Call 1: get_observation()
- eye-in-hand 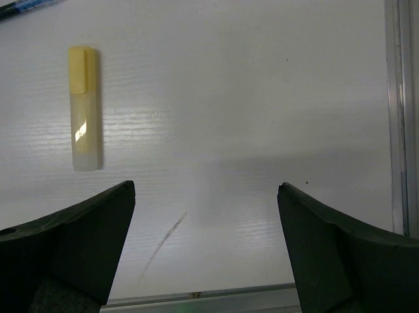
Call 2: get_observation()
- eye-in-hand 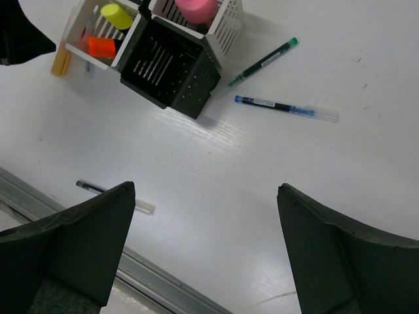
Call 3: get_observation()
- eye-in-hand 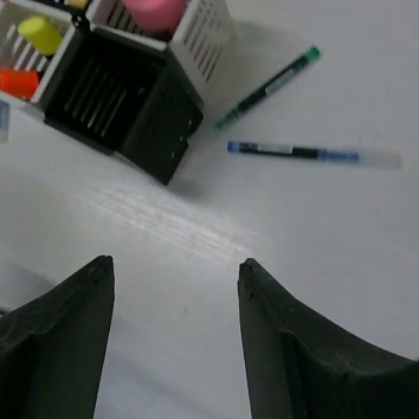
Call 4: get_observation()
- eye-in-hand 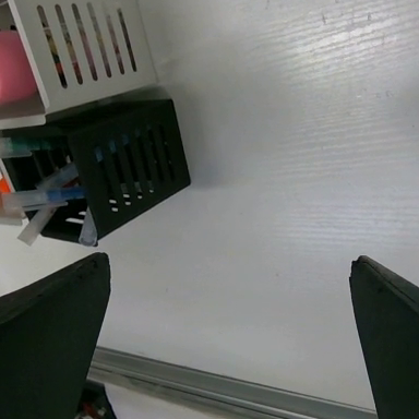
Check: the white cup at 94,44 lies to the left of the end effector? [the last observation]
yes
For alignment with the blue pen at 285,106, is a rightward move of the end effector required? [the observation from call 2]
yes
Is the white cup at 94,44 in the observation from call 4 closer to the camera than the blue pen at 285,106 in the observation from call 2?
yes
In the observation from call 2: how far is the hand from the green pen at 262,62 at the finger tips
273 millimeters
